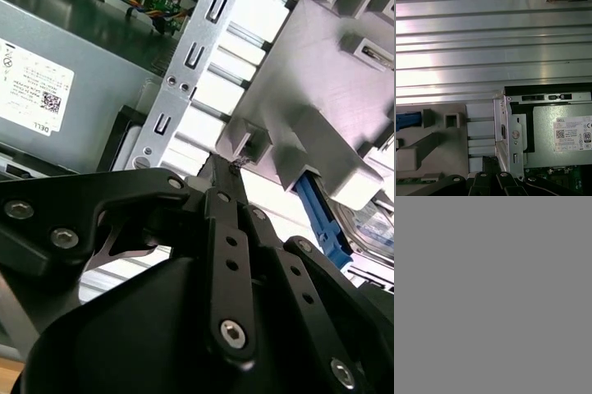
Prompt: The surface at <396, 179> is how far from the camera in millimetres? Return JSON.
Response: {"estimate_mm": 322}

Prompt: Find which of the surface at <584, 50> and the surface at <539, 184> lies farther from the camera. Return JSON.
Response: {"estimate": "surface at <584, 50>"}

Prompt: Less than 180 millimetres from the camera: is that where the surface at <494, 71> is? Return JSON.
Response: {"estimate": false}

